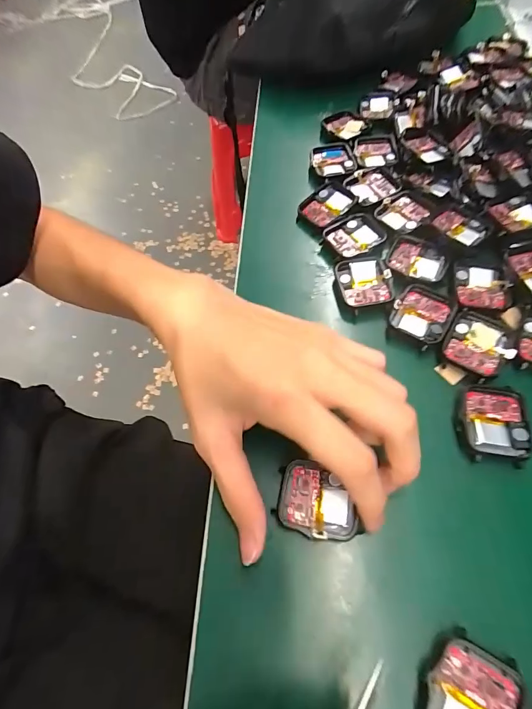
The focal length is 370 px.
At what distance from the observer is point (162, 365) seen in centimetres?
108.9

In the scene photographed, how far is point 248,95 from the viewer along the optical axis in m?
0.809

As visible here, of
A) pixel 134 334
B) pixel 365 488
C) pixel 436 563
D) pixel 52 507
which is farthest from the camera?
pixel 134 334

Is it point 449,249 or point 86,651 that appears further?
point 86,651

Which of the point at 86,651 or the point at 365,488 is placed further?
the point at 86,651

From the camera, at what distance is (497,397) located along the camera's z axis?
0.733 feet

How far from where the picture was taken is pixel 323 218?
0.306m

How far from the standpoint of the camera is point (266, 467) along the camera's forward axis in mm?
223

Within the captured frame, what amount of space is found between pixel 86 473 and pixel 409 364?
32.3 cm

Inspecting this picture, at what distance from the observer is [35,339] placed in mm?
1168

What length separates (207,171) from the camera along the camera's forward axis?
1.495 meters

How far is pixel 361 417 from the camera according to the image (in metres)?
0.178

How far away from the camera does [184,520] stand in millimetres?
375

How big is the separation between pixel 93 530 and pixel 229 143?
1.012m

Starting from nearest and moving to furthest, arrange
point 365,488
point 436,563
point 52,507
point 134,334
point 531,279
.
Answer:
1. point 365,488
2. point 436,563
3. point 531,279
4. point 52,507
5. point 134,334

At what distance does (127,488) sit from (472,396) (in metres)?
0.325

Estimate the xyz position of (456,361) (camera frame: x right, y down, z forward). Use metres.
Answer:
(0.122, 0.004, 0.239)

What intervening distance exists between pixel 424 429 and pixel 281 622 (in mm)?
135

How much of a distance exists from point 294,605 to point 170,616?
0.630 feet

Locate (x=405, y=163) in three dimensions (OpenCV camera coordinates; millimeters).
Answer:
(122, -167, 325)

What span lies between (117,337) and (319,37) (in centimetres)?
98.7

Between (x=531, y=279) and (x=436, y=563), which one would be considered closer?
(x=436, y=563)

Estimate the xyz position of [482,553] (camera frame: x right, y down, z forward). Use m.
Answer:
(0.118, 0.108, 0.202)
